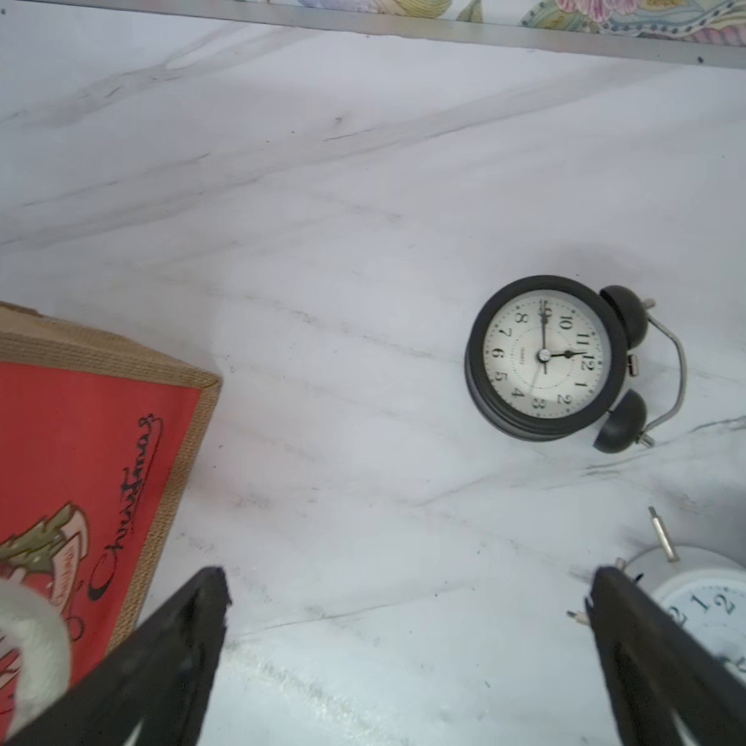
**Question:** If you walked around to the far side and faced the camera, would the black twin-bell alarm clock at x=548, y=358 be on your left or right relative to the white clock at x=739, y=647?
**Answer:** Right

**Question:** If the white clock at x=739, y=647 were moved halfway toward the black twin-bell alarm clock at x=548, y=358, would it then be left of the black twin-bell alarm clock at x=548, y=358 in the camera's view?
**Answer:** No

